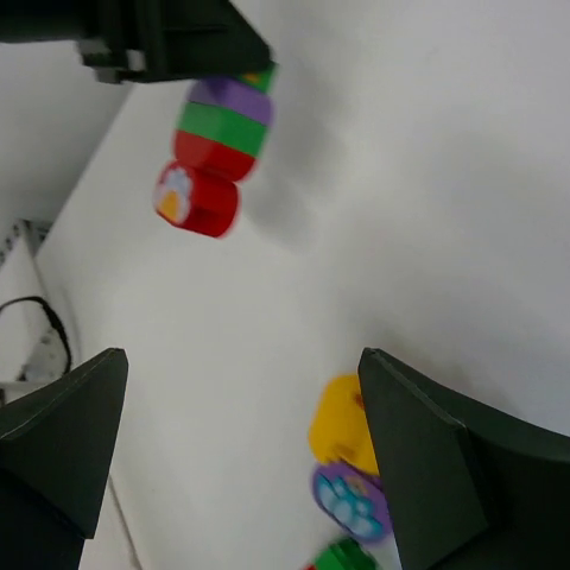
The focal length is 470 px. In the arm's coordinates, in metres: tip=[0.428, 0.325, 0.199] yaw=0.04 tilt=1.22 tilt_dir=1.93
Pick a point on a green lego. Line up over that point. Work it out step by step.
Green lego: at (222, 125)
Where the gripper would land: (449, 381)
Gap right in the image ≈ -0.068 m
Gap up in the image ≈ 0.144 m
Image right, in the arm's axes = (cos(yaw), sin(yaw)) = (cos(0.04), sin(0.04)) = (0.999, 0.040)
Image up, in the arm's axes = (-sin(yaw), cos(yaw)) = (-0.040, 0.999)
Move = gap right * image right + gap up * image up = -0.068 * (0.999, 0.040) + 0.144 * (-0.040, 0.999) = (-0.074, 0.141) m
Target = tip + move = (0.428, 0.325) + (-0.074, 0.141) = (0.354, 0.466) m
Length of the move = sqrt((-0.074)^2 + 0.141^2) = 0.159 m
Lined up to begin with (within 0.02 m)? 0.159 >= 0.02, so no
